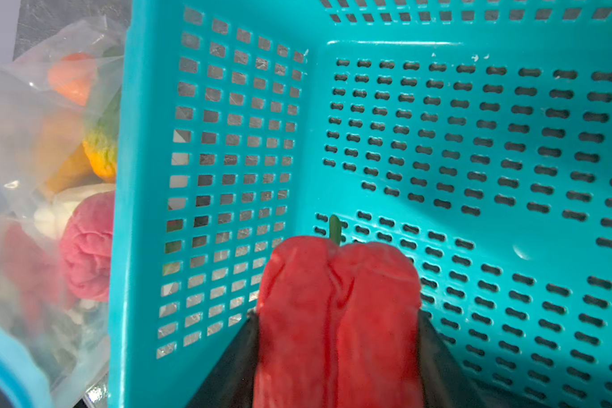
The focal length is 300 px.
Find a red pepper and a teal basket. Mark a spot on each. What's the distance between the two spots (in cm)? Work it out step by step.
Red pepper: pixel (339, 300), depth ≈ 8.8 cm
Teal basket: pixel (476, 78), depth ≈ 16.6 cm
Gap across the image ≈ 11.1 cm
Depth gap = 16.6 − 8.8 = 7.8 cm
Straight-line distance = √(gap across the image² + depth gap²) = √(11.1² + 7.8²) = 13.6 cm
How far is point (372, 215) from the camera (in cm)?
19.4
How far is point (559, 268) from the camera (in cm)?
15.2
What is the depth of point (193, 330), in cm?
16.9
